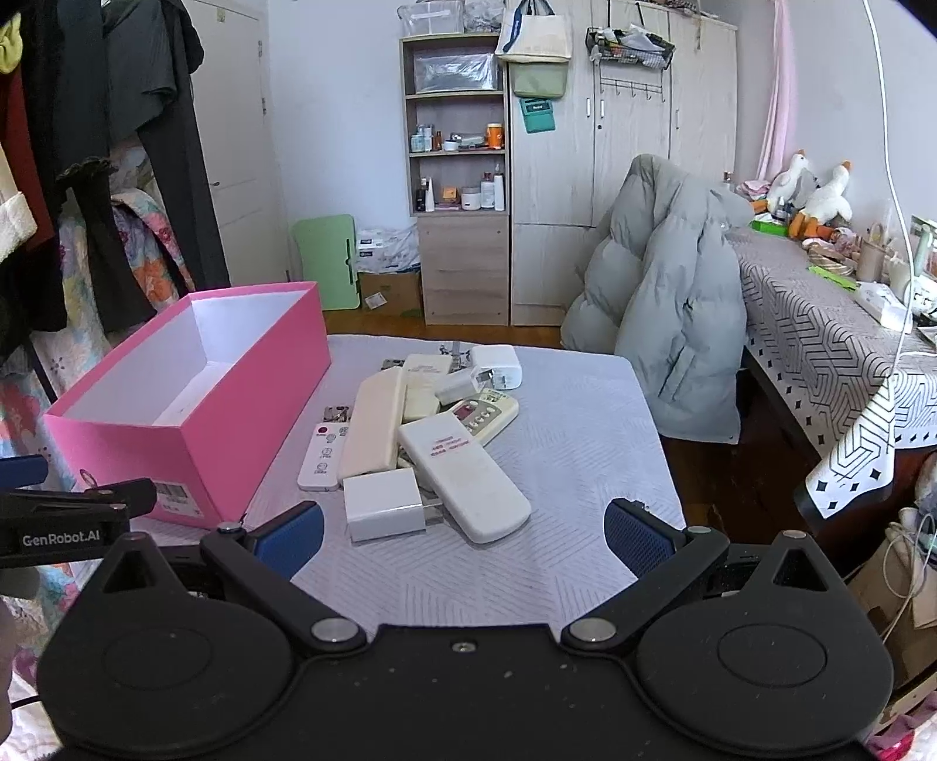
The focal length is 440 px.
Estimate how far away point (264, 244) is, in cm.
216.1
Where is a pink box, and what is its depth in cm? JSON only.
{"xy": [138, 410], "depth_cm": 41.6}
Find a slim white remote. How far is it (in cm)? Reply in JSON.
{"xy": [476, 492], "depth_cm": 33.0}
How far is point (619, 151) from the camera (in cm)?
170.4
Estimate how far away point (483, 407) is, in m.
0.436
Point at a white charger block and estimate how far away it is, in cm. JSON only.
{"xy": [382, 503], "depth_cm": 31.4}
